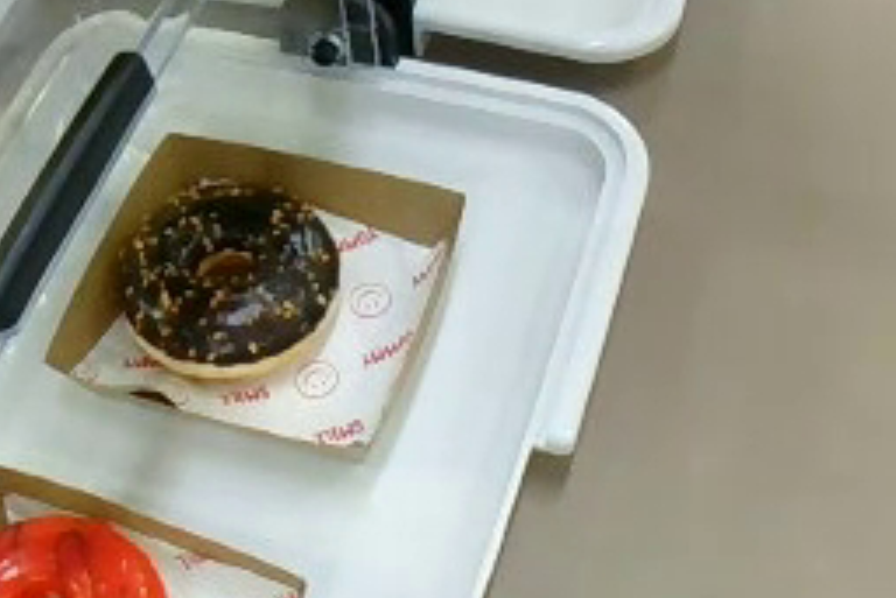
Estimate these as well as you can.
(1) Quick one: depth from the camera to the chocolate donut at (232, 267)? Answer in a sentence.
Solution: In this image, the depth of the chocolate donut at (232, 267) is roughly 0.526 metres.
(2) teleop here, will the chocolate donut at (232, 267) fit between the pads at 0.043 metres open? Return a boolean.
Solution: false
